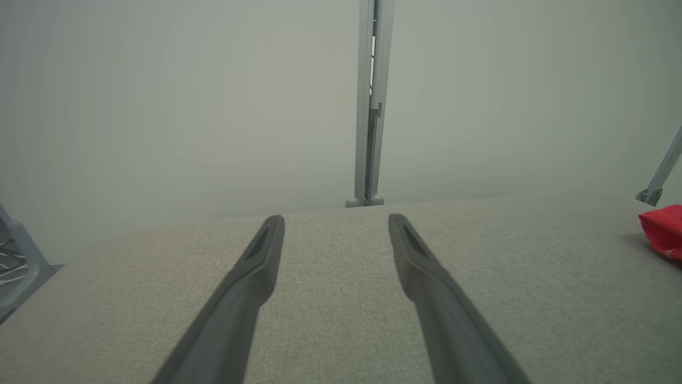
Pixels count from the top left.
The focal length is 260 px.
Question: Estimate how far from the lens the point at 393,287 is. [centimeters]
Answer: 29.1

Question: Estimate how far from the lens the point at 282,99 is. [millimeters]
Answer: 627

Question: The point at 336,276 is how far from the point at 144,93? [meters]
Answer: 0.624

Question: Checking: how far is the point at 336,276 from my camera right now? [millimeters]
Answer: 307

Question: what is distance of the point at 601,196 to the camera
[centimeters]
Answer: 52.8

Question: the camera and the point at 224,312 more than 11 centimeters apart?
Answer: no

